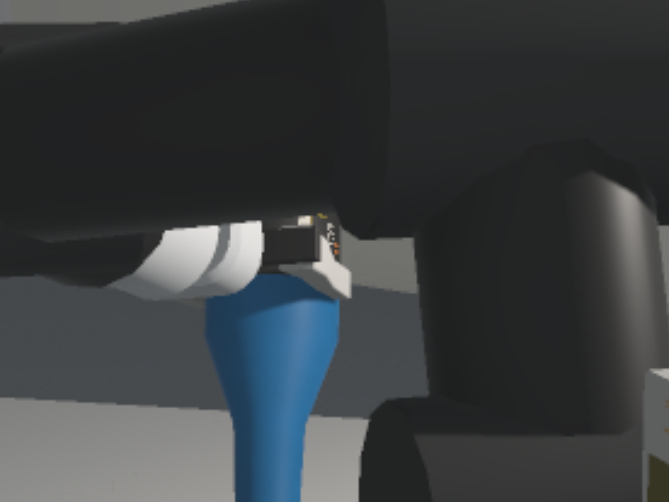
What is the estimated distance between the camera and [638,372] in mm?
469

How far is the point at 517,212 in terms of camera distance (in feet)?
1.544

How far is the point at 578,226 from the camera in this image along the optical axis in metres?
0.470

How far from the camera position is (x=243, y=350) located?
2.716ft
